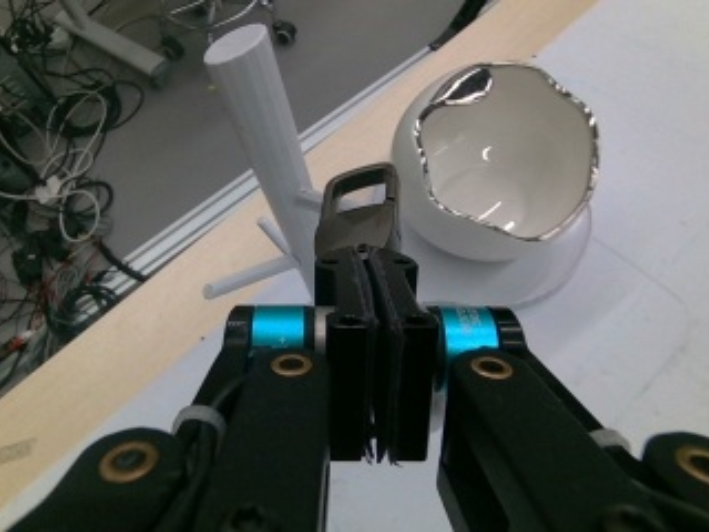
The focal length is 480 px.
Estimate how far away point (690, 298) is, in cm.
33.8
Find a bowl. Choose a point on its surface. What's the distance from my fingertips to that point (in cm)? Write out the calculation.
Where the fingertips would meet: pixel (355, 298), depth ≈ 11.4 cm
Bowl: pixel (495, 138), depth ≈ 36.2 cm
Ahead = object depth - fingertip depth = 36.2 - 11.4 = 24.8 cm
Right of the fingertips ≈ 12.6 cm
Down from the fingertips ≈ -10.4 cm
Total distance = √(ahead² + right² + down²) = √(24.8² + 12.6² + (-10.4)²) = 29.7 cm
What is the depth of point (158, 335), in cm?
40.3
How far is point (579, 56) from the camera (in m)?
0.450
